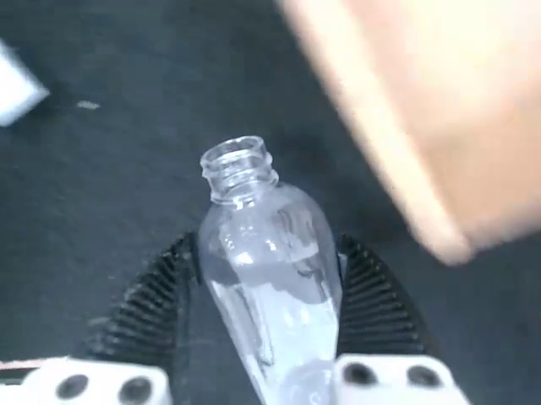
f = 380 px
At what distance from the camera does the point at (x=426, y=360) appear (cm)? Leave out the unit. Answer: 7.9
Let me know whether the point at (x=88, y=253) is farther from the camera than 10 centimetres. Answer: yes
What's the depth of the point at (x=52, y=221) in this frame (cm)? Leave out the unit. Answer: 14.8
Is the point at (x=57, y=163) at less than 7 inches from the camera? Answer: yes
